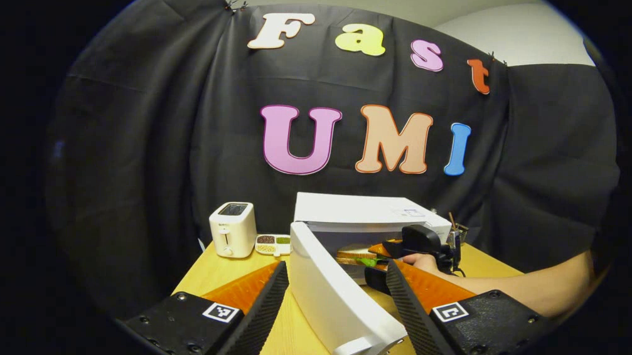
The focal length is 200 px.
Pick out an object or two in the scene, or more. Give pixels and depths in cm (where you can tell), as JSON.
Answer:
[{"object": "forearm", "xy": [532, 291]}, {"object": "wooden table", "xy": [217, 271], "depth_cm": 45.6}, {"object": "sandwich", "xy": [354, 254]}, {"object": "white toaster", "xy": [233, 229], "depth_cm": 51.9}, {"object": "white microwave", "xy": [374, 212], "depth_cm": 48.1}, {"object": "small divided dish", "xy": [273, 244], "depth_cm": 63.7}]

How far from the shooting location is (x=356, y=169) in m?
0.776

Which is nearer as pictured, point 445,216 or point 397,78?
point 397,78

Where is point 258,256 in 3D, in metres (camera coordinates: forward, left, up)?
(0.579, 0.188, -0.283)

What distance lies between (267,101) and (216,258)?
0.656 metres

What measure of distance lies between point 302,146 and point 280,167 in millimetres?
124

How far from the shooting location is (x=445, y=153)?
0.787 meters

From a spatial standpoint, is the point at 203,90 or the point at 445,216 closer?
the point at 203,90

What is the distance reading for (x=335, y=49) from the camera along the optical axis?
0.695 m

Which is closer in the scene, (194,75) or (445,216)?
(194,75)

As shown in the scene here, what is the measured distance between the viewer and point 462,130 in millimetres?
764

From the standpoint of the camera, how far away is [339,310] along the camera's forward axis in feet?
0.602

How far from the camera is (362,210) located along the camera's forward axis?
1.611 ft

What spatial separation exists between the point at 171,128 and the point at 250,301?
741 millimetres

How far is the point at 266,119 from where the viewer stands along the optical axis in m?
0.727

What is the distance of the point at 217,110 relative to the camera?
703 millimetres

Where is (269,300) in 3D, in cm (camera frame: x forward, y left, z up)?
(9.9, 3.1, -8.5)

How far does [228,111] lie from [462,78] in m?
1.165
